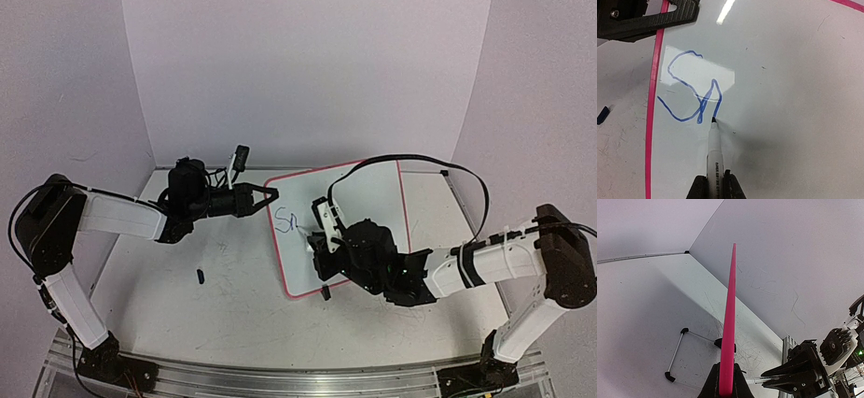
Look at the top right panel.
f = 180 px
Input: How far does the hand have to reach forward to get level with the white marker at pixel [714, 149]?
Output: 0.9in more.
